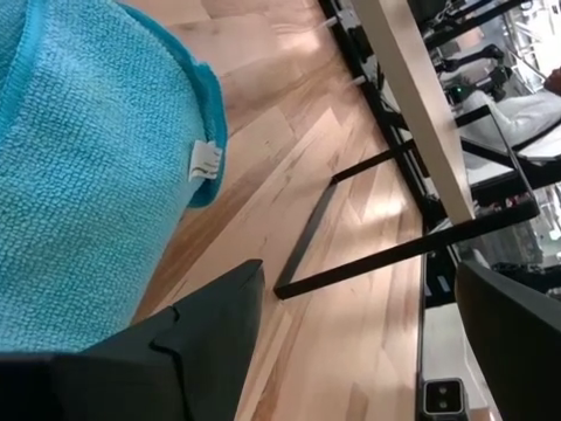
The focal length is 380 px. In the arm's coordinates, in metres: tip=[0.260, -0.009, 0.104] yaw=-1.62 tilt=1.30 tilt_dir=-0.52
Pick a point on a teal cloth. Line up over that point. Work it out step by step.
Teal cloth: at (90, 104)
Spot straight below the gripper: (100, 358)
Offset right in the image ≈ -0.064 m
Offset up in the image ≈ 0.072 m
Image right, in the arm's axes = (cos(yaw), sin(yaw)) = (cos(-1.62), sin(-1.62)) = (-0.049, -0.999)
Image up, in the arm's axes = (-sin(yaw), cos(yaw)) = (0.999, -0.049)
Move = offset right × image right + offset up × image up = -0.064 × (-0.049, -0.999) + 0.072 × (0.999, -0.049) = (0.075, 0.060) m
Goal = tip + move = (0.260, -0.009) + (0.075, 0.060) = (0.335, 0.051) m
Length of the move = √(0.075² + 0.060²) = 0.096 m
Already lined up (within 0.02 m)? 0.096 ≥ 0.02, so no
